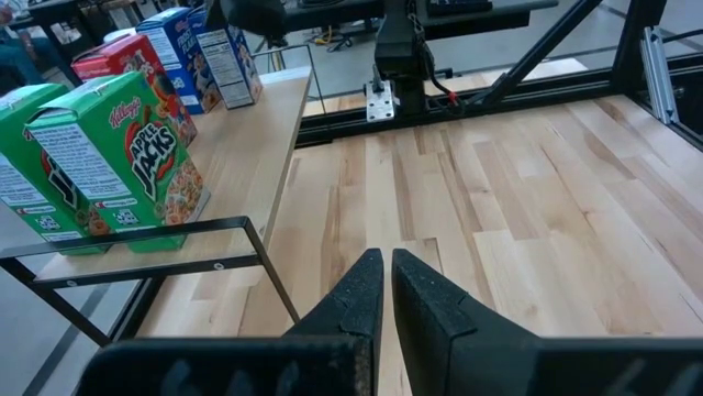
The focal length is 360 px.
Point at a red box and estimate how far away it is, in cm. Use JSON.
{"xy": [123, 55], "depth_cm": 34.2}
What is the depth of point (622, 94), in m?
0.603
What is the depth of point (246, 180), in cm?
34.3
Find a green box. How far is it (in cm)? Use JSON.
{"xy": [108, 139], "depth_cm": 22.7}
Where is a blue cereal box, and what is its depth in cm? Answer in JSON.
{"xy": [221, 40], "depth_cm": 43.1}
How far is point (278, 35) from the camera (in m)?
0.343
